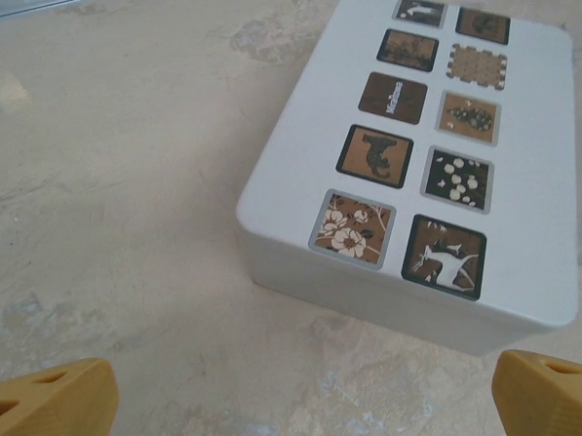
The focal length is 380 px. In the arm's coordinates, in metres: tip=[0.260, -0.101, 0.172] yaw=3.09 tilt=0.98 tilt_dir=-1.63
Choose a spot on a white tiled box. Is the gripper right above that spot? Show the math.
White tiled box: pixel (408, 202)
Where the gripper would land: (295, 419)
Gap right in the image ≈ 0.061 m
Gap up in the image ≈ 0.101 m
Image right, in the arm's axes = (cos(yaw), sin(yaw)) = (cos(3.09), sin(3.09)) = (-0.999, 0.052)
Image up, in the arm's axes = (-sin(yaw), cos(yaw)) = (-0.052, -0.999)
Move = gap right * image right + gap up * image up = 0.061 * (-0.999, 0.052) + 0.101 * (-0.052, -0.999) = (-0.066, -0.098) m
Target = tip + move = (0.260, -0.101) + (-0.066, -0.098) = (0.194, -0.199) m
Distance to move = sqrt((-0.066)^2 + (-0.098)^2) = 0.118 m
Lined up (within 0.02 m)? 0.118 >= 0.02, so no
